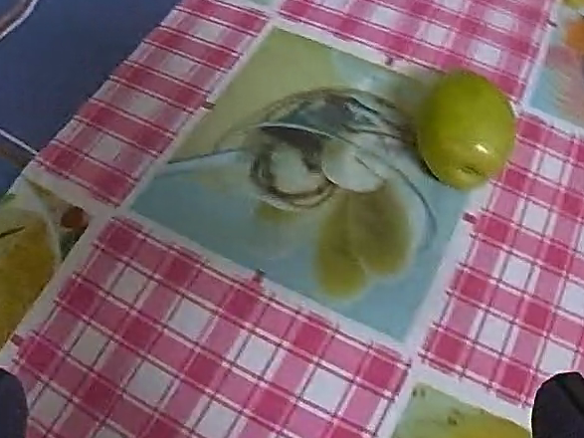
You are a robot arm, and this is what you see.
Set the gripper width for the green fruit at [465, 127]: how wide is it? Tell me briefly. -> Looks like 39mm.
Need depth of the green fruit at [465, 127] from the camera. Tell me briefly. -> Somewhere near 214mm.
